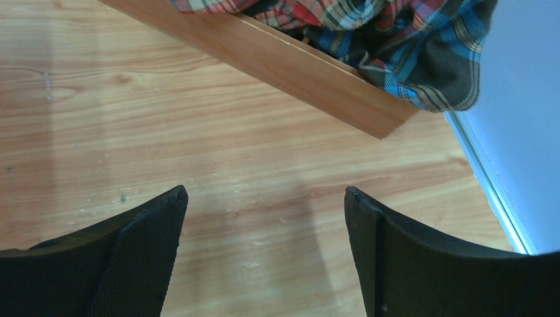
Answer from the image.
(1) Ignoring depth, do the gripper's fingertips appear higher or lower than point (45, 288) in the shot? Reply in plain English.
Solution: The gripper's fingertips are higher in the shot.
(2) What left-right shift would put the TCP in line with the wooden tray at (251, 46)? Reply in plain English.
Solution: To be in line with the wooden tray at (251, 46), the fingertips should slide 1.3cm left.
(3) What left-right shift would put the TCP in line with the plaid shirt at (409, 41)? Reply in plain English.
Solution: To be in line with the plaid shirt at (409, 41), the fingertips should slide 8.5cm right.
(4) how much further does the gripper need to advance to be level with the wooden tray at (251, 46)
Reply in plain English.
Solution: The wooden tray at (251, 46) lies ahead of the gripper tips, along the gripper axis, by 10.9cm.
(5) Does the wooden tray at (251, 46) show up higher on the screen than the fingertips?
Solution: Yes.
